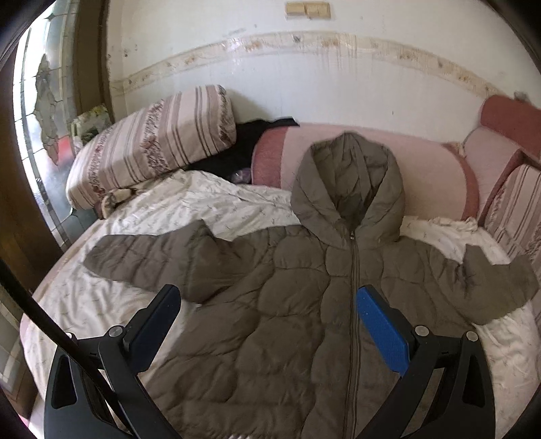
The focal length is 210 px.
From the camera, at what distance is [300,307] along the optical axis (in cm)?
30.3

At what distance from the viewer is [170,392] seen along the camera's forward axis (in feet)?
0.591

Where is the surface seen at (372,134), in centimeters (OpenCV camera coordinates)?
(35.4, -31.5, 60.1)

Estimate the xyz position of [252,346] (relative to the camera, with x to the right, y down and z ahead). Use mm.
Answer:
(-23, 164, 249)

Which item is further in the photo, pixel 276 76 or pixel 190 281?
pixel 276 76

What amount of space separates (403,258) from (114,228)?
2.571ft

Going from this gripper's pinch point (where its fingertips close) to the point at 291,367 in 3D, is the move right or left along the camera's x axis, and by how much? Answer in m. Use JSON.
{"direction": "right", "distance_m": 0.029}

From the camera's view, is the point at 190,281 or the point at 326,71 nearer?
the point at 190,281

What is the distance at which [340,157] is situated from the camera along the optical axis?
492 millimetres

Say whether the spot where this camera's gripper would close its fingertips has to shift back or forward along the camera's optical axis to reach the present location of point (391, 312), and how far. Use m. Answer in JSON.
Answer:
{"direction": "back", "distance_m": 0.054}

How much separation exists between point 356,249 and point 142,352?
41.9 centimetres

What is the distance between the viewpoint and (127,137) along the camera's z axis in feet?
1.879

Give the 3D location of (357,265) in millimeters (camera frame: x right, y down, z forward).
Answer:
(172, 77, 374)

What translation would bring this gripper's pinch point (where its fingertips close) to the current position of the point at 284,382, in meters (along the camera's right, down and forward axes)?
(0.019, 0.162, 0.077)

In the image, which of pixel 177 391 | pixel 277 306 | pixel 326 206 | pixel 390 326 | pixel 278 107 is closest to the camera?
pixel 390 326

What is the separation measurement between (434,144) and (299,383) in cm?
85.4

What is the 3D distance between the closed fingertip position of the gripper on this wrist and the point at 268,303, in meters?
0.200

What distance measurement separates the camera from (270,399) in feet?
0.615

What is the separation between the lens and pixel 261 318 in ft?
0.953

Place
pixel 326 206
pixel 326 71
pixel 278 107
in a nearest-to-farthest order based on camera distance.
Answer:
pixel 326 206 < pixel 326 71 < pixel 278 107

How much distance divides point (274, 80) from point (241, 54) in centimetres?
18.4

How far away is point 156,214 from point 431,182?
0.841 metres

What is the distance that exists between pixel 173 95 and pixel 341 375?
0.960 meters

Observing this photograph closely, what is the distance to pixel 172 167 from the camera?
0.627 m

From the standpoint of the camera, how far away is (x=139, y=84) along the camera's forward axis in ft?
2.470

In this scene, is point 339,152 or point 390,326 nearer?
point 390,326

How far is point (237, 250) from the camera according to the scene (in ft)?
1.384
